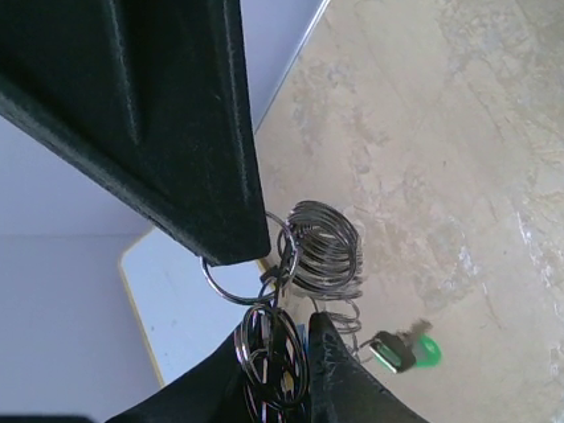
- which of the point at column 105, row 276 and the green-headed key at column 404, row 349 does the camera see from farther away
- the point at column 105, row 276
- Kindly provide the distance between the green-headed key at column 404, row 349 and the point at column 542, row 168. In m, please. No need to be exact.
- 0.24 m
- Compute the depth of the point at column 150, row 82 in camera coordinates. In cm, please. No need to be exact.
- 10 cm
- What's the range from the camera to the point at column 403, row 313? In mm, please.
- 543 mm
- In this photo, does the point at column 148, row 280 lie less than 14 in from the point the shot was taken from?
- no
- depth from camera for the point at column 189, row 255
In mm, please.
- 803 mm
